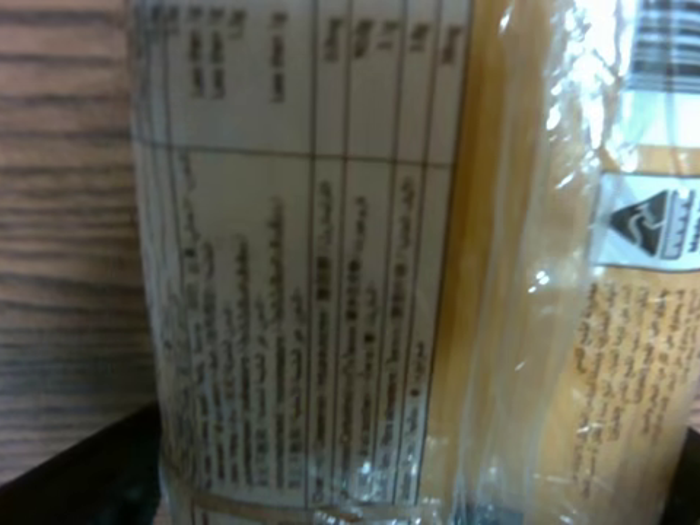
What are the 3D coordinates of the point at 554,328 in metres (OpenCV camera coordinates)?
(0.025, 0.008, 0.057)

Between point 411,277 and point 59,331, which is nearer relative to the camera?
point 411,277

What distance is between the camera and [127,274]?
0.293 ft

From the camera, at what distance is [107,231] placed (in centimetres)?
8.7

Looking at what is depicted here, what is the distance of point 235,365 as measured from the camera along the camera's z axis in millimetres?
60

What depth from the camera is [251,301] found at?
2.23 inches

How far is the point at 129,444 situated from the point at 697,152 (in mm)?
95

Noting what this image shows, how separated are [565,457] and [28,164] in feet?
0.317

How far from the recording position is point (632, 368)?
0.059 m

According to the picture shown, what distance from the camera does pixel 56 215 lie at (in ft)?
0.284

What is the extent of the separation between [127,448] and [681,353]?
0.289 feet

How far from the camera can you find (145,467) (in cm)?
8.9

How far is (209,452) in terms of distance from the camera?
65 millimetres

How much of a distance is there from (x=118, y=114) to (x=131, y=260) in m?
0.025

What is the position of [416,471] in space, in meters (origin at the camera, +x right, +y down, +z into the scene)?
(0.009, 0.028, 0.064)

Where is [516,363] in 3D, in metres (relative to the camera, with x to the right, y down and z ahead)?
(0.021, 0.013, 0.059)

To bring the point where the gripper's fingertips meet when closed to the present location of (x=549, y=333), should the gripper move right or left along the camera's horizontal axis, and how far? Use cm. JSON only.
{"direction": "right", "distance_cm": 1.8}

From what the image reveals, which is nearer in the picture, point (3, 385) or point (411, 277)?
point (411, 277)

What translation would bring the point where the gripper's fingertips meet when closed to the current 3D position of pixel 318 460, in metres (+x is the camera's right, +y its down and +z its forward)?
(-0.011, -0.008, -0.032)

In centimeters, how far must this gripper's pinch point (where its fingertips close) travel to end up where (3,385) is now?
7.6

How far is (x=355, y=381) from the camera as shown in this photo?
59mm

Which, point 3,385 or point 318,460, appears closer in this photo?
point 318,460

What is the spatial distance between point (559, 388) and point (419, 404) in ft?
0.060

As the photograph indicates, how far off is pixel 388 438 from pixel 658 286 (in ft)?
0.127
